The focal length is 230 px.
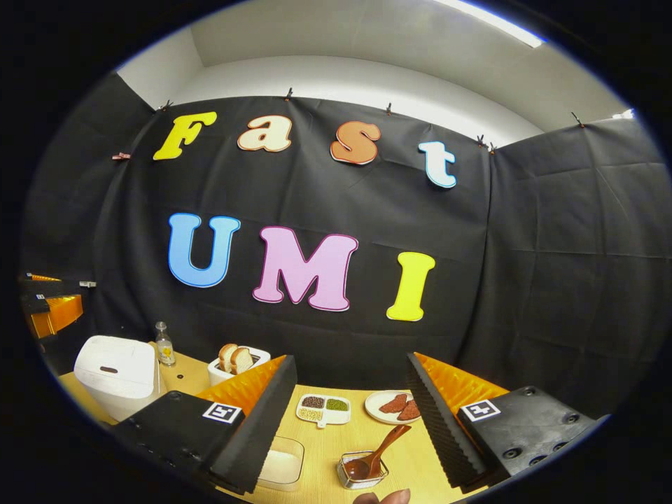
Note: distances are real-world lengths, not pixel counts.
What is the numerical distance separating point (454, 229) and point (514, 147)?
638 millimetres

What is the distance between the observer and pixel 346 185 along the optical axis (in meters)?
0.82

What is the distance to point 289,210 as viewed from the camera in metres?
0.81

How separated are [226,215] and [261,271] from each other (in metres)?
0.29

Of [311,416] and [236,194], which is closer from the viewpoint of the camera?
[311,416]

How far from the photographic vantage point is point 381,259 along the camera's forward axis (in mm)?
810

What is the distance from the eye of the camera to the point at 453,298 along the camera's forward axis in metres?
0.82

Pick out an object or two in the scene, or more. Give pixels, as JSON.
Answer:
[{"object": "cooker", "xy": [114, 374]}, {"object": "small clear chopstick holder", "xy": [360, 470]}, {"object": "small bottle", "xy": [164, 344]}, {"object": "white toaster", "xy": [222, 376]}, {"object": "wooden spoon", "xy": [381, 452]}]

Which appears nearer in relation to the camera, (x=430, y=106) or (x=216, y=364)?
(x=216, y=364)

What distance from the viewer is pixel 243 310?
2.544 ft

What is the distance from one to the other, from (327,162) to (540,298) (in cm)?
102.1

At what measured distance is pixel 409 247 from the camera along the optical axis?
82.0cm

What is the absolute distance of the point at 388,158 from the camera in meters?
0.84

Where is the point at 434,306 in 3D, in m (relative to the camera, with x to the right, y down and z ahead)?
(0.390, 0.245, 0.811)

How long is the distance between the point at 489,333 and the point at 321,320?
0.70 metres

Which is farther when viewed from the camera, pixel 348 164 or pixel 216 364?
pixel 348 164

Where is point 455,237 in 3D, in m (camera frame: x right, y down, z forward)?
(0.492, -0.070, 0.837)

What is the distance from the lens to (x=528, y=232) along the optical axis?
66.3cm
